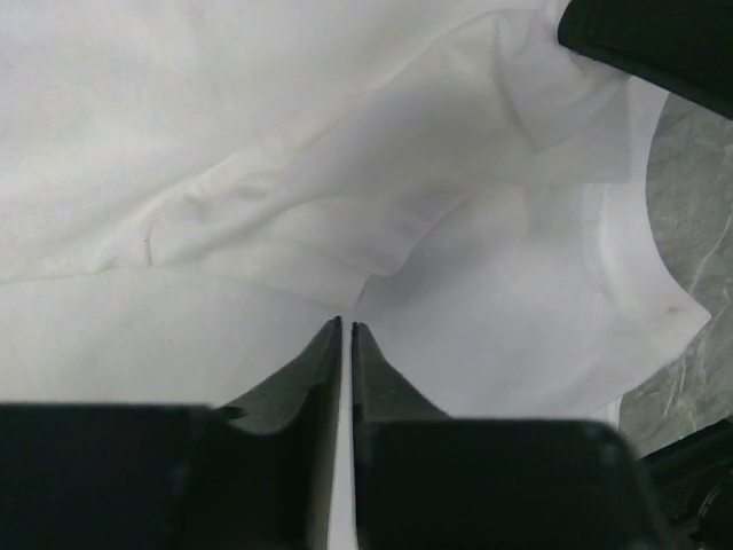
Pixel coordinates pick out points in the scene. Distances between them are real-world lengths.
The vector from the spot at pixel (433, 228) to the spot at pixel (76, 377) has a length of 0.158m.
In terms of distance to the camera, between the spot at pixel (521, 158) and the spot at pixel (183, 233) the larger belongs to the spot at pixel (521, 158).
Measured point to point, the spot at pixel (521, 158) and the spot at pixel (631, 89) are 0.062m apart.
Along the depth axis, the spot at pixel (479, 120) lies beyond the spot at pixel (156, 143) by 0.026m.
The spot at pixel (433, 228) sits 0.197m from the camera.
